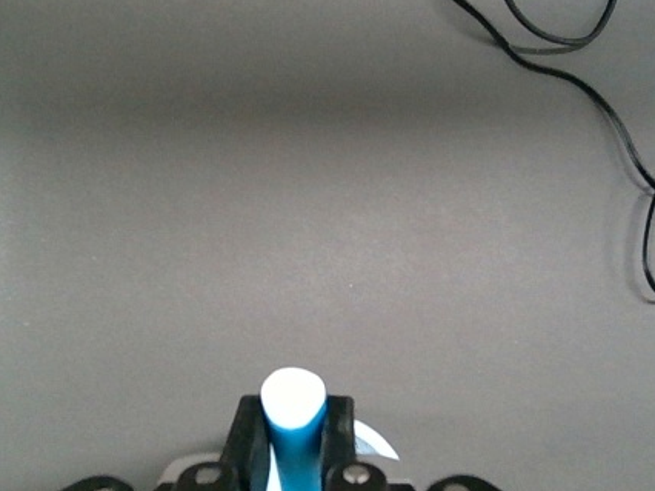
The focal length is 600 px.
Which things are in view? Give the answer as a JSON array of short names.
["black gripper", "blue cylindrical object with white end", "black cable", "white curved object", "grey surface"]
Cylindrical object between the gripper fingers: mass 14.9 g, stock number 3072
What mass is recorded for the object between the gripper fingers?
14.9 g
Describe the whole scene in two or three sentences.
A black gripper at the bottom edge holds a blue cylindrical object with a bright white end between its fingers, and part of a white curved object shows behind it. A black cable loops across the upper right. The rest of the view is a mostly empty grey surface.
quick q: pixel (482, 420) under 0.2 metres from the cam? Answer yes or no.
No
Of pixel (512, 208) and the blue marker located at (295, 467), is the latter farther from the camera? Answer yes or no.
No
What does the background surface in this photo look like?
It is a plain, smooth grey surface with a darker shaded band towards the top.
From where the camera is, is pixel (314, 73) the more distant one compared to pixel (323, 402)? Answer yes or no.
Yes
